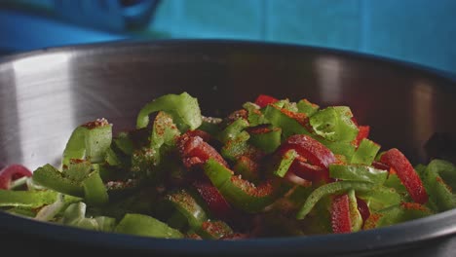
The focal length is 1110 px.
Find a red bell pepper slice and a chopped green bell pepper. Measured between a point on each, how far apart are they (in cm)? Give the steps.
Red bell pepper slice: at (309, 150), depth ≈ 63.1 cm
Chopped green bell pepper: at (242, 188), depth ≈ 60.3 cm
Difference in the image plane ≈ 4.3 cm
Depth difference = 63.1 - 60.3 = 2.8 cm
Straight-line distance = √(difference in the image plane² + depth difference²) = √(4.3² + 2.8²) = 5.1 cm
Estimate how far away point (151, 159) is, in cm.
65.2
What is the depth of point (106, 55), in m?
0.804
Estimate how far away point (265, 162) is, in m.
0.643
